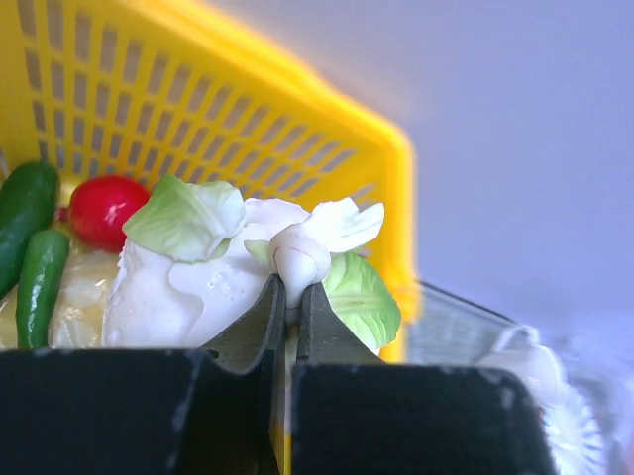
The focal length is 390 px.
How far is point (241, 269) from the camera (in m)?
0.147
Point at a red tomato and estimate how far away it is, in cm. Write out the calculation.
Position in the image: (104, 202)
Opposite edges: (85, 243), (120, 177)
Size in the image = sqrt((120 - 85)^2 + (243 - 177)^2) = 75 px
True size ≈ 6.9 cm
Distance = focal length * true size / size in the image = 390 * 6.9 / 75 = 35.9 cm
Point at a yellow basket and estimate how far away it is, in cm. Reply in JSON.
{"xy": [144, 89], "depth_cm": 28.8}
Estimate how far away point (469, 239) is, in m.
0.501
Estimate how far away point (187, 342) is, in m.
0.131
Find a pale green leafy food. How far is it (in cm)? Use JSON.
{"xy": [188, 222], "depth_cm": 14.9}
